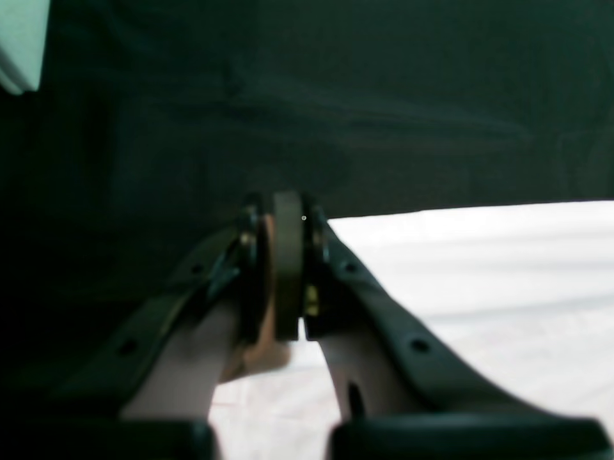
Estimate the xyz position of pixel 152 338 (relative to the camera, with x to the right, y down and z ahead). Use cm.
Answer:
(-2.8, 2.0, 6.1)

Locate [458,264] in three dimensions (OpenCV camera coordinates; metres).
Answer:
(0.113, 0.026, 0.273)

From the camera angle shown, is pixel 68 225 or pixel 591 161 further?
pixel 591 161

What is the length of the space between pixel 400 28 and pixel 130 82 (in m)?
0.240

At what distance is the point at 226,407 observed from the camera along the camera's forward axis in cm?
22.3

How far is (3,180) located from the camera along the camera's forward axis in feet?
0.713

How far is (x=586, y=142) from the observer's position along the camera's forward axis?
0.330 m

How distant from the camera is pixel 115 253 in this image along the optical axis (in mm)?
225

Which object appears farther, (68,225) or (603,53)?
(603,53)

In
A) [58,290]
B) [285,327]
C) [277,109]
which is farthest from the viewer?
[277,109]

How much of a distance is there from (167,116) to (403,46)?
0.215 metres

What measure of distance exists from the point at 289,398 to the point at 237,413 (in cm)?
3.5

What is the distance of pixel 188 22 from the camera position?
28.7cm

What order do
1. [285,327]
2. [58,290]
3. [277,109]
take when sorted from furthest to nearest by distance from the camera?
[277,109]
[58,290]
[285,327]

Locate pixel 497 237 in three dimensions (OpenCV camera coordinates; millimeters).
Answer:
(146, 6, 280)

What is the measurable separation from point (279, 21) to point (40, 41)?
7.49 inches

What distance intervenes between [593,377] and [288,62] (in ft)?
1.097

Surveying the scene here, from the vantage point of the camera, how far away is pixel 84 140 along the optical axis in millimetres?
244

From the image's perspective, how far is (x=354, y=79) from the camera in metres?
0.301

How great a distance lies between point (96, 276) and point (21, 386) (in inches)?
3.17

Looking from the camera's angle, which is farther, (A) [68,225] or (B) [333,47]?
(B) [333,47]

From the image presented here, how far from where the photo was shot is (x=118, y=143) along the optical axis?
24.9cm

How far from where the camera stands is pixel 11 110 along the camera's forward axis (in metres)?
0.233
